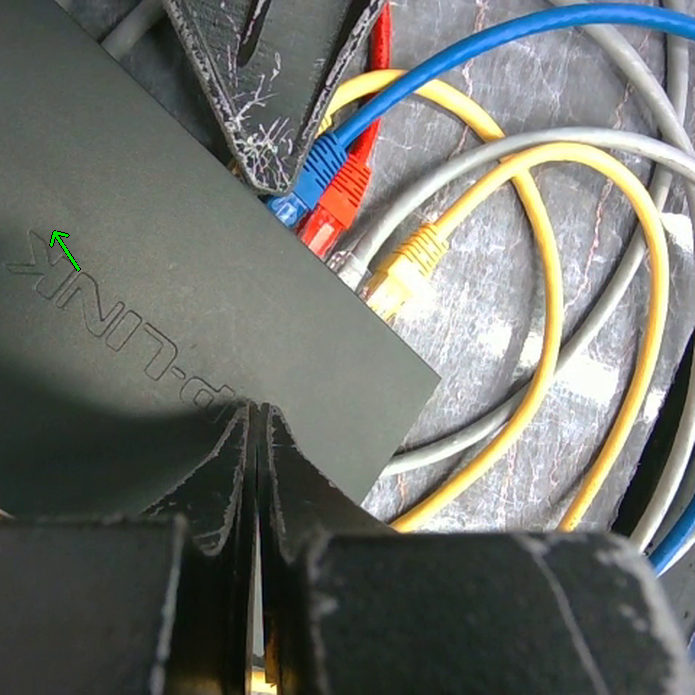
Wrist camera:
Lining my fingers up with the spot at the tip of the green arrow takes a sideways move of 46mm to the left.
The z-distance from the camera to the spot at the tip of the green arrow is 129mm.
